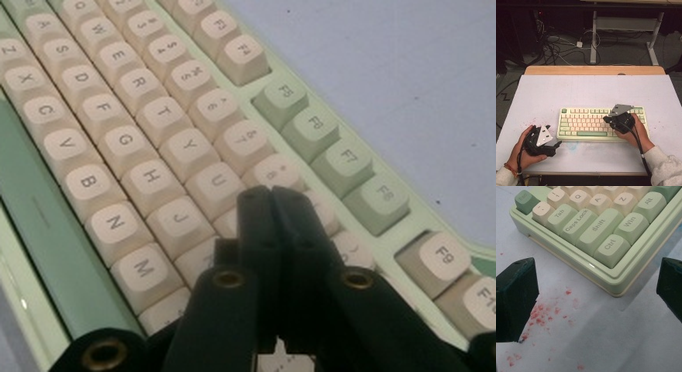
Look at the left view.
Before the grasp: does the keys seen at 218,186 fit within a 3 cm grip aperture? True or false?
true
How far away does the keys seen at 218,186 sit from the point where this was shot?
~13.7 cm
